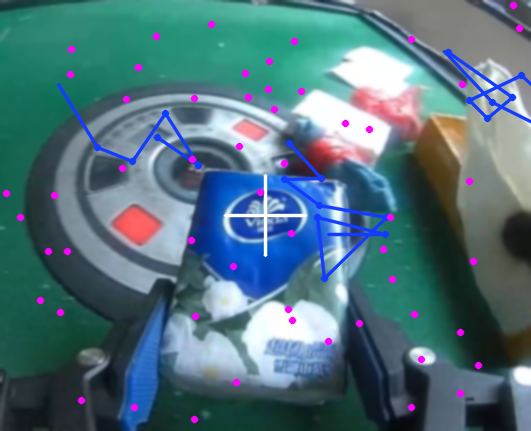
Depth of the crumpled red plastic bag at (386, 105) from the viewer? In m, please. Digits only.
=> 0.294
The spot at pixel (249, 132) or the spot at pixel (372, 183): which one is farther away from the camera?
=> spot at pixel (249, 132)
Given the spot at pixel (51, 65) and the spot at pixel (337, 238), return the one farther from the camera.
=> spot at pixel (51, 65)
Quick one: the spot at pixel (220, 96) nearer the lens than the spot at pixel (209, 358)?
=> no
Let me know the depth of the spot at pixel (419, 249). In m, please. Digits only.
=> 0.229
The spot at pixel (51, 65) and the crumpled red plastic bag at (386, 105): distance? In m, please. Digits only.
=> 0.311
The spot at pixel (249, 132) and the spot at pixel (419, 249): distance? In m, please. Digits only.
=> 0.149
